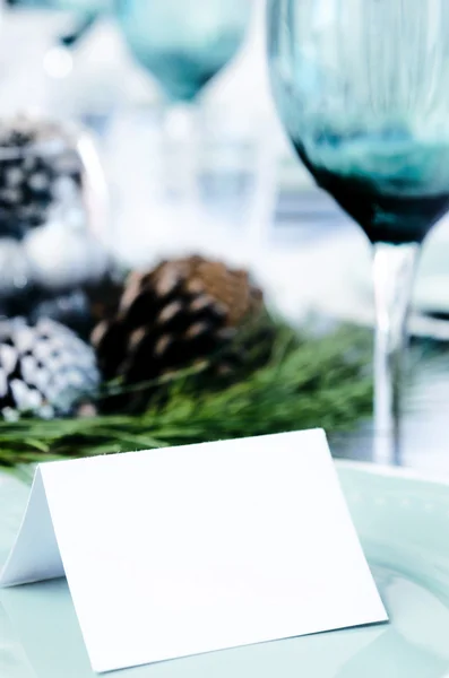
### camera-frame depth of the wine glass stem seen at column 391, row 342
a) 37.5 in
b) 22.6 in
b)

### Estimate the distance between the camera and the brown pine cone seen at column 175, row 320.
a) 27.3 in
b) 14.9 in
a)

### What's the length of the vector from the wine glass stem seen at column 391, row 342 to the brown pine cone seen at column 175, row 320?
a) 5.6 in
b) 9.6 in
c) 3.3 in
a)

